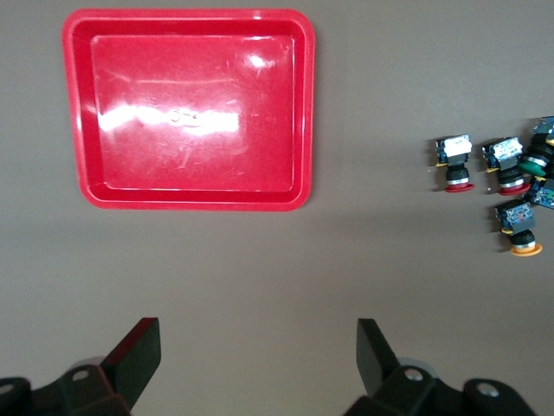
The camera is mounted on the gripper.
Depth of the red tray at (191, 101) from the viewer? No need to be exact. Answer: 48cm
The red tray is on the left or the right of the end effector? Answer: left
In the camera on the hand, the red tray is how much up or down from the gripper center line? No need to be exact. Answer: up: 19cm
